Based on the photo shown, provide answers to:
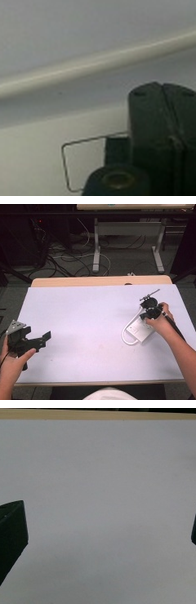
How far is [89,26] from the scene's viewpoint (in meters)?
0.149

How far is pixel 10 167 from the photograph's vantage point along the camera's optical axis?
115 millimetres

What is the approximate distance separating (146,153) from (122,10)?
0.282 ft

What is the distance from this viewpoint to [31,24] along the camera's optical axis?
151 mm

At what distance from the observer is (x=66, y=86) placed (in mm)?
145

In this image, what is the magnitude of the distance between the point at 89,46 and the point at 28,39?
0.023m

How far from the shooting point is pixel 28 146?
0.381ft

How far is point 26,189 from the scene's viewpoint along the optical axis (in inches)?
4.47

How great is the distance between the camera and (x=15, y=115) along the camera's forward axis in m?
0.144

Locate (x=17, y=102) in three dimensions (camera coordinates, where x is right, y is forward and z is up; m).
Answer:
(-0.029, 0.145, -0.002)

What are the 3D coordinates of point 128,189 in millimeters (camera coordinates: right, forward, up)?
(5, 69, -16)

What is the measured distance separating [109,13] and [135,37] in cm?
1.3

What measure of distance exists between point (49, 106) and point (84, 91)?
0.013 meters

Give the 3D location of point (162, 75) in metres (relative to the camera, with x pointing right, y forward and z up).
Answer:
(0.024, 0.143, 0.008)

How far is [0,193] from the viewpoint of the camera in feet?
0.374

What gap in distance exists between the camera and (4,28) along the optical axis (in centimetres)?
15.1

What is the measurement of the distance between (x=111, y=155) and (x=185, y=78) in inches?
2.50
